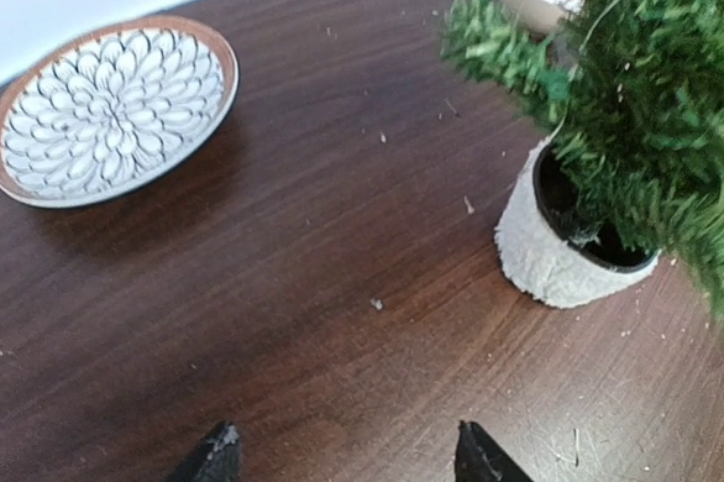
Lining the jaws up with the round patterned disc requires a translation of 7.1 inches left and 2.3 inches up.
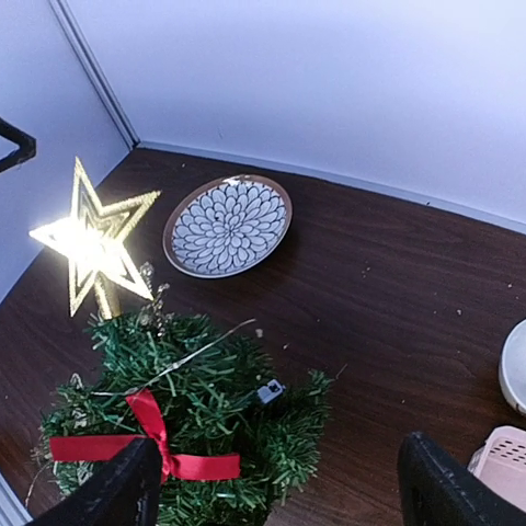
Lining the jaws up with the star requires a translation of 4.1 inches left and 0.9 inches up.
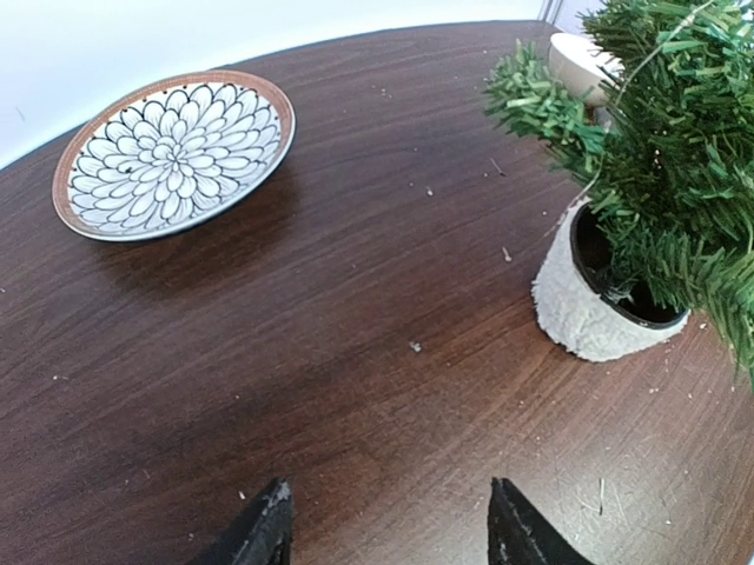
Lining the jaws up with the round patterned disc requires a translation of 7.2 inches left and 3.0 inches up.
